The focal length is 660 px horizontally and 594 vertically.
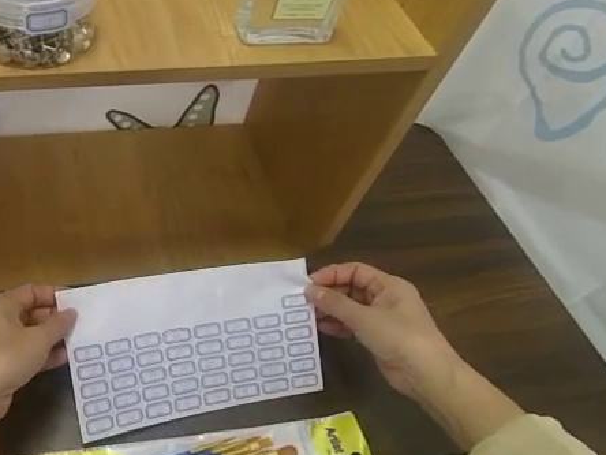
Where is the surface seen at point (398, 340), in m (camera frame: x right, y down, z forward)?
(0.060, 0.084, 0.482)

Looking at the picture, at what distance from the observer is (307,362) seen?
21.45 inches

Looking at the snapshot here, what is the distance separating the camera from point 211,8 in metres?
0.398

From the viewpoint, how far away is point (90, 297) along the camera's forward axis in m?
0.456

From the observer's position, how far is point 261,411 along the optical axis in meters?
0.530

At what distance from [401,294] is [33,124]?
375 millimetres

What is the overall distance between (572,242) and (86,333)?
45.8 centimetres

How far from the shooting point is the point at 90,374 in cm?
44.6

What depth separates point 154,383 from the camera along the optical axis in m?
0.481

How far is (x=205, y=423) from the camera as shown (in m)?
0.504

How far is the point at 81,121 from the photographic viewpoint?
632mm

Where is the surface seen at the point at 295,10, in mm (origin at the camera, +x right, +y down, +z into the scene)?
(-5, -130, 370)

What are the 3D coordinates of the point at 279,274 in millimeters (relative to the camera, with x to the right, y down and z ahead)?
(-19, 41, 529)

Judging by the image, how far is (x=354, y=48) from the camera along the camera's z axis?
1.325ft

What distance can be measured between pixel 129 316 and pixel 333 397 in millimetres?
187
